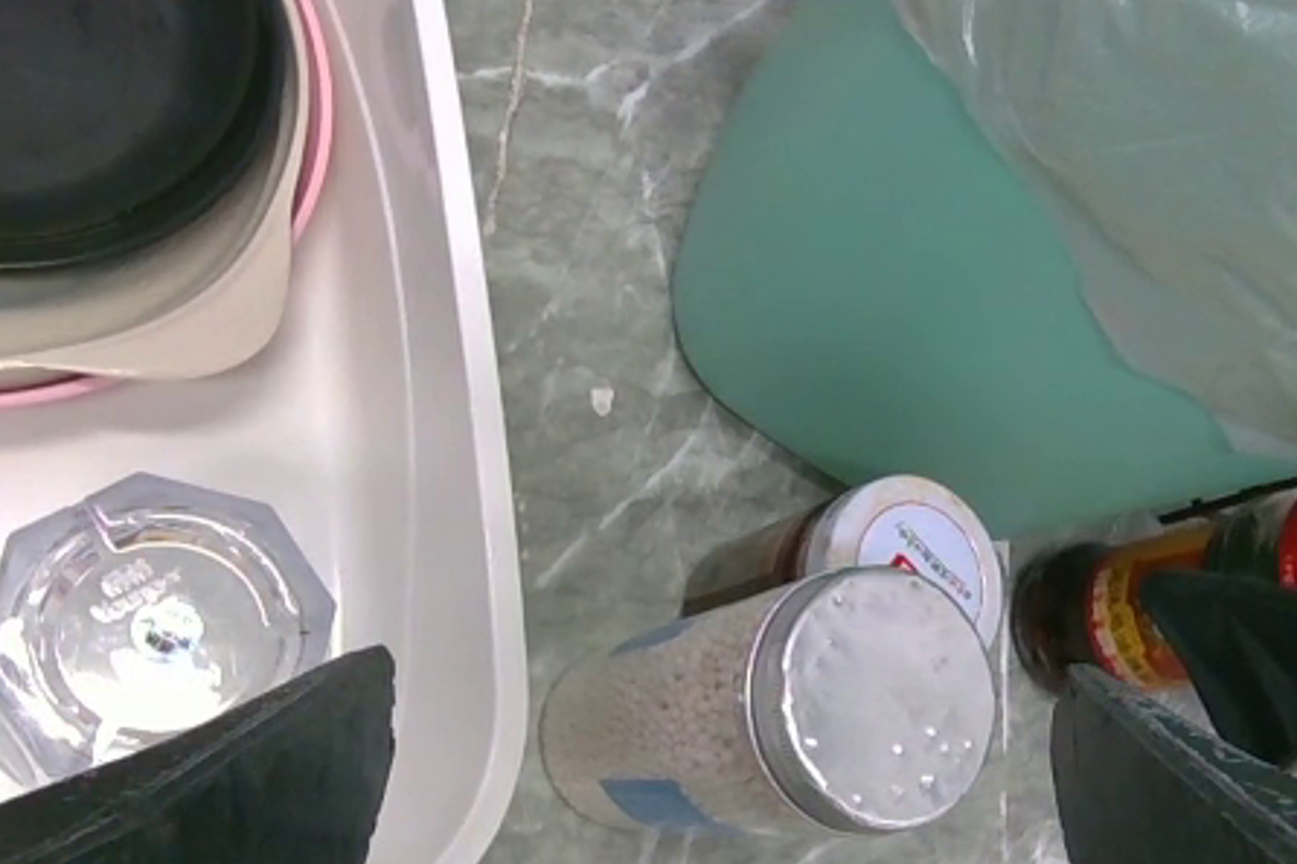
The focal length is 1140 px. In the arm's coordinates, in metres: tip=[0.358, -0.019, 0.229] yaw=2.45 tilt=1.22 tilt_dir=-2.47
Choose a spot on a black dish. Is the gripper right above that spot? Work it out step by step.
Black dish: pixel (59, 16)
Spot straight below the gripper: (429, 770)
Error right in the image ≈ -0.111 m
Error up in the image ≈ 0.189 m
Image right, in the arm's axes = (cos(yaw), sin(yaw)) = (cos(2.45), sin(2.45)) = (-0.770, 0.638)
Image up, in the arm's axes = (-sin(yaw), cos(yaw)) = (-0.638, -0.770)
Move = error right * image right + error up * image up = -0.111 * (-0.770, 0.638) + 0.189 * (-0.638, -0.770) = (-0.035, -0.216) m
Goal = tip + move = (0.358, -0.019) + (-0.035, -0.216) = (0.323, -0.235) m
Distance to move = sqrt((-0.035)^2 + (-0.216)^2) = 0.219 m
Lined up (within 0.02 m)? 0.219 >= 0.02, so no
